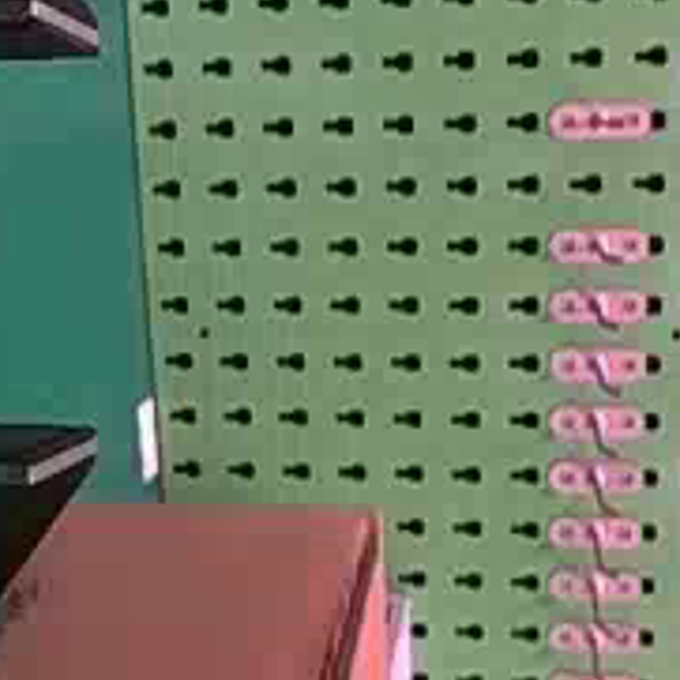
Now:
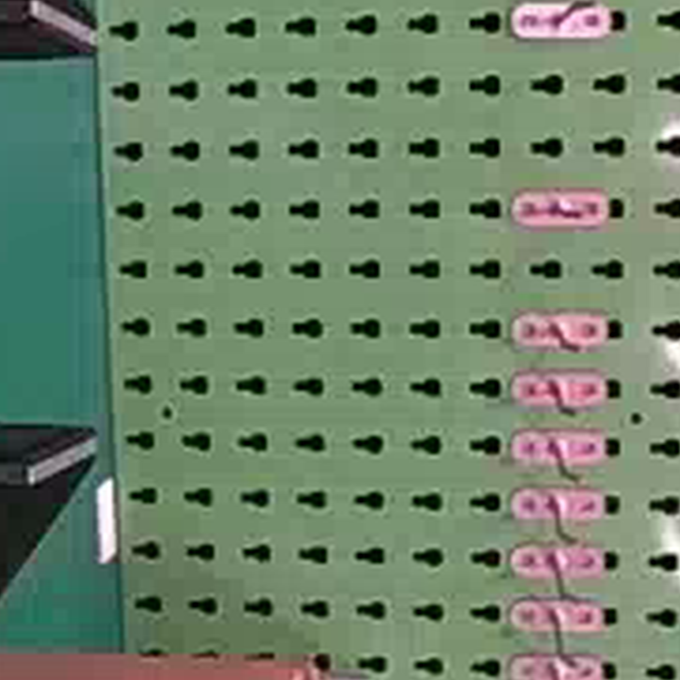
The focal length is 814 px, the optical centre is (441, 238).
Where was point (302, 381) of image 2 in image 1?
[338, 300]
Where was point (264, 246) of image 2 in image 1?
[299, 163]
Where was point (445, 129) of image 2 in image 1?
[481, 40]
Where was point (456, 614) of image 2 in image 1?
[495, 531]
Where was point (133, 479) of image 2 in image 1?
[172, 399]
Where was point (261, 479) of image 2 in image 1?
[299, 398]
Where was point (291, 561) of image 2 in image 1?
[330, 480]
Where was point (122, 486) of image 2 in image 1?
[161, 407]
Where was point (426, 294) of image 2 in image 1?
[463, 212]
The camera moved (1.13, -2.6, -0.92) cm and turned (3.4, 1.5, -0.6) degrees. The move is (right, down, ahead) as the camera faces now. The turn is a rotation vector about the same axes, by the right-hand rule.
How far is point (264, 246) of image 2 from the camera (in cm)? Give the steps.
In image 1: (299, 163)
Lens distortion: small
Without the rotation = (299, 163) rotated by (-3.4, -1.5, 0.6) degrees = (278, 210)
Disparity in y = 210 - 246 = -36 px
Pixels from centre = 210 - 238 = -28 px
Depth = (focal length · move down - pixels from centre · move ahead) / disparity = (814 · (-2.6) - (-28) · (-0.92)) / (-36) = (-2116.4 - 25.76) / (-36) = -2142.16 / (-36) = 59.5 cm
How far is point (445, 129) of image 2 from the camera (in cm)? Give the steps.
In image 1: (481, 40)
Lens distortion: small
Without the rotation = (481, 40) rotated by (-3.4, -1.5, 0.6) degrees = (461, 91)
Disparity in y = 91 - 129 = -38 px
Pixels from centre = 91 - 238 = -147 px
Depth = (focal length · move down - pixels from centre · move ahead) / disparity = (814 · (-2.6) - (-147) · (-0.92)) / (-38) = (-2116.4 - 135.24) / (-38) = -2251.64 / (-38) = 59.3 cm
